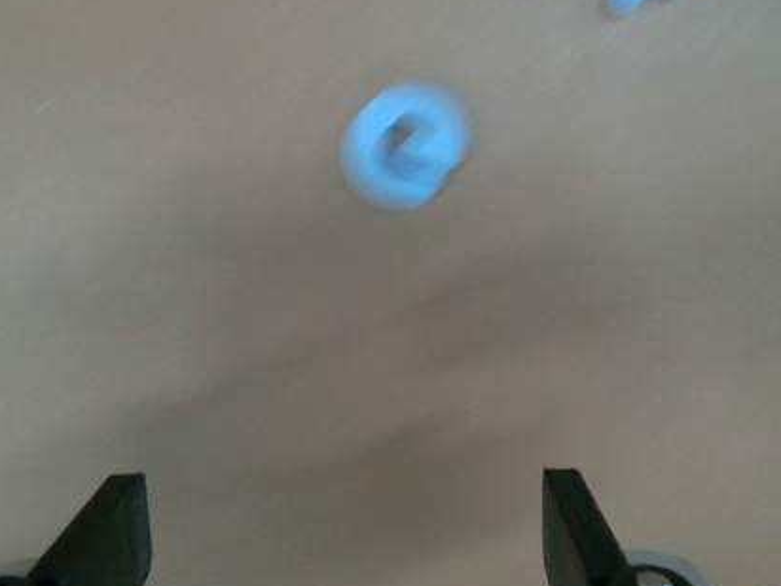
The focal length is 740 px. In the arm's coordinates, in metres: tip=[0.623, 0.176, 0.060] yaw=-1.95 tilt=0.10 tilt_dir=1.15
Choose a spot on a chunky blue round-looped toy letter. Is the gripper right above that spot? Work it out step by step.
Chunky blue round-looped toy letter: at (408, 139)
Going straight down, the gripper lands at: (376, 391)
Error right in the picture ~ 0.011 m
Error up in the picture ~ 0.078 m
Picture right, in the arm's axes = (cos(yaw), sin(yaw)) = (cos(-1.95), sin(-1.95)) = (-0.370, -0.929)
Picture up, in the arm's axes = (-sin(yaw), cos(yaw)) = (0.929, -0.370)
Move = error right * picture right + error up * picture up = 0.011 * (-0.370, -0.929) + 0.078 * (0.929, -0.370) = (0.068, -0.039) m
Target = tip + move = (0.623, 0.176) + (0.068, -0.039) = (0.691, 0.137) m
Distance to move = sqrt(0.068**2 + (-0.039)**2) = 0.078 m
Lined up (within 0.02 m)? 0.078 >= 0.02, so no
